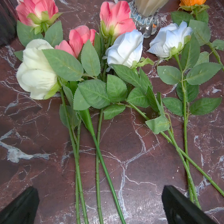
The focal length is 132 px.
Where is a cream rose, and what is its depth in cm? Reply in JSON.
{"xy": [36, 69], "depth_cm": 18.9}
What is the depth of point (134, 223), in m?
0.219
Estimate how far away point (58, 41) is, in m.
0.251
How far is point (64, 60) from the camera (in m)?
0.197
